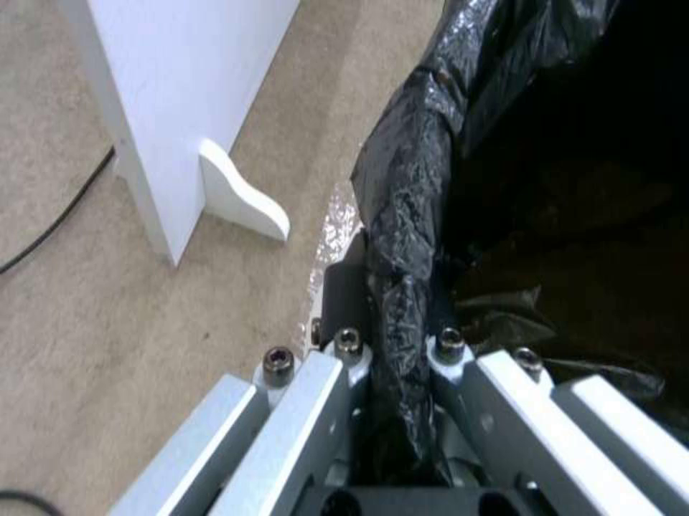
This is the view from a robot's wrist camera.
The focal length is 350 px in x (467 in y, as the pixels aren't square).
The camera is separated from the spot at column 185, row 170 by 0.458 metres.
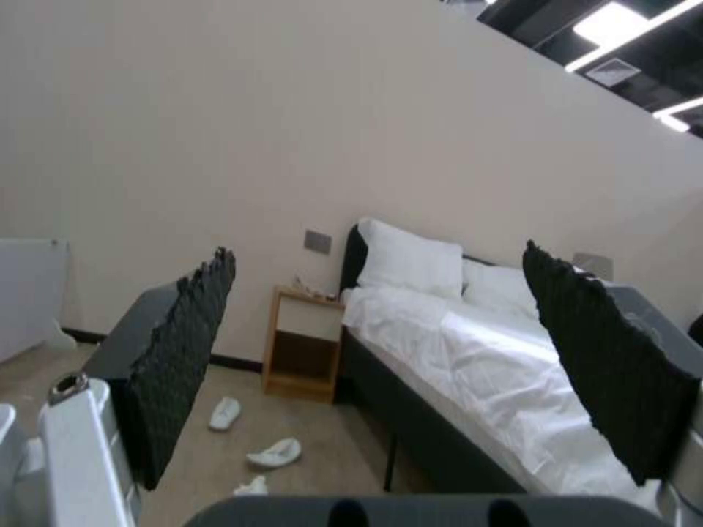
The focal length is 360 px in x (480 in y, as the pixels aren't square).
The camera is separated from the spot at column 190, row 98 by 2.054 metres.
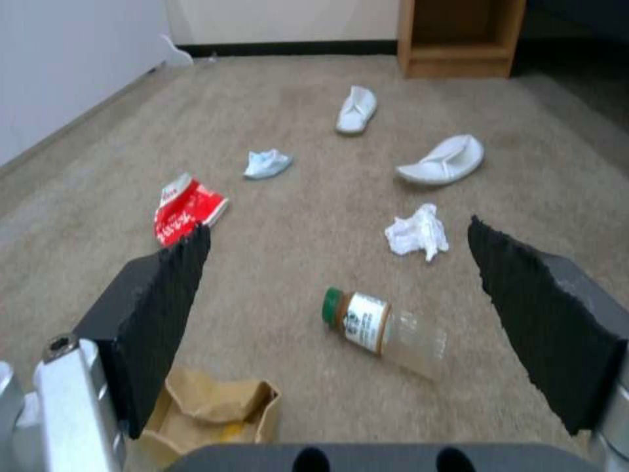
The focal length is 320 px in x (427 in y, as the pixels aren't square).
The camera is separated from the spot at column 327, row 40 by 1.514 metres.
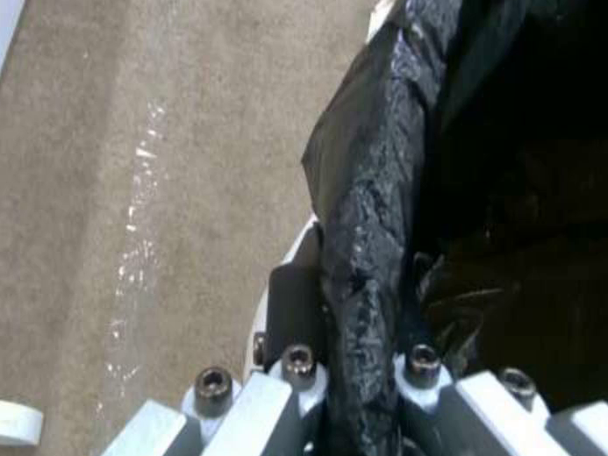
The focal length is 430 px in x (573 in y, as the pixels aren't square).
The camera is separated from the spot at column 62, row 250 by 0.502 metres.
